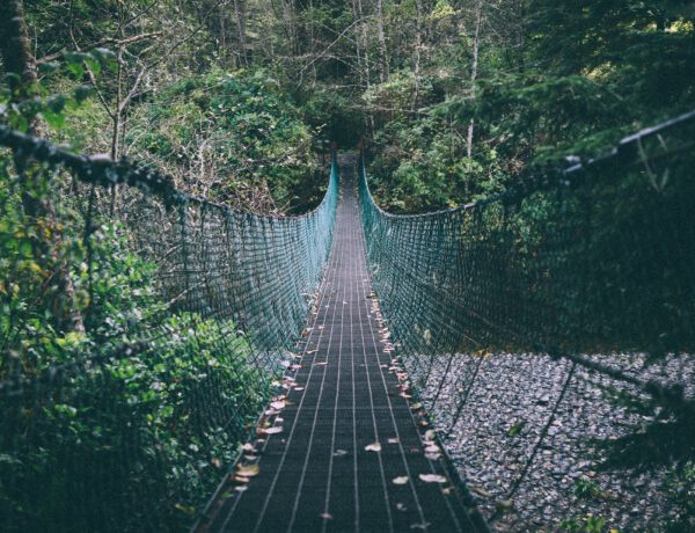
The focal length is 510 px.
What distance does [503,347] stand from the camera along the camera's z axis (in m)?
3.28

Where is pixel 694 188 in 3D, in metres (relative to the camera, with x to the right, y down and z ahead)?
(1.18, -0.27, 1.74)

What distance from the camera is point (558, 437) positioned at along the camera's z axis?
4.85 m

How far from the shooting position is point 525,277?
7.84ft

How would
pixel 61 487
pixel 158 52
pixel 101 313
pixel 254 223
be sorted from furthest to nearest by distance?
pixel 158 52 → pixel 254 223 → pixel 101 313 → pixel 61 487

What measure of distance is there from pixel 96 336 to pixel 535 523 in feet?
9.94

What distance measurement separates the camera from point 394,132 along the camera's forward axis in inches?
621

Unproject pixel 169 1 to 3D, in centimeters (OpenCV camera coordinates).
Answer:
(-176, -261, 508)

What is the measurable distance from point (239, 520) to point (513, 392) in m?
4.29

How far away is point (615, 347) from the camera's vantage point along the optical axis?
86.0 inches

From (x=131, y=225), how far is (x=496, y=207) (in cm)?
292

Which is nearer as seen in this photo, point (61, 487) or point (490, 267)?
point (61, 487)

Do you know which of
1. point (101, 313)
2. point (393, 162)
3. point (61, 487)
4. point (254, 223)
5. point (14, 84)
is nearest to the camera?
point (61, 487)

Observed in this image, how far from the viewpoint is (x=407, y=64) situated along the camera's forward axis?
16250 mm

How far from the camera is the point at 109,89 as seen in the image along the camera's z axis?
7.35 m

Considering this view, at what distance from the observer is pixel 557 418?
5176mm

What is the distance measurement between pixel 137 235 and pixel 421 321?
2.42 m

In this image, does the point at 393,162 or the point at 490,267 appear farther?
the point at 393,162

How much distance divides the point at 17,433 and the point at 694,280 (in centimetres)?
259

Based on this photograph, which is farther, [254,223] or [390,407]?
[254,223]

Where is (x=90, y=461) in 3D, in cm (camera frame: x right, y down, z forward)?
(-108, 82, 216)

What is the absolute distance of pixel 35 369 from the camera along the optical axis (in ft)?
7.52

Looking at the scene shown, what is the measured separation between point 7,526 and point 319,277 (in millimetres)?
6838
